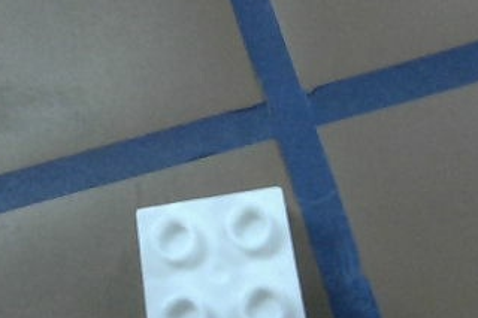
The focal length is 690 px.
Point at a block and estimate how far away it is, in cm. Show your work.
Position in the image: (218, 265)
Edge pixels: (144, 285), (295, 265)
Size in pixels = √((295 - 144)² + (285 - 265)²) = 152 px
Physical size ≈ 3.1 cm
Distance from the camera = focal length · physical size / size in pixels = 690 · 3.1 / 152 = 14.1 cm
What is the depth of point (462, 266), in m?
0.153
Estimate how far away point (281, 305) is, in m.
0.135
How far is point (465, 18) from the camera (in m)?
0.173
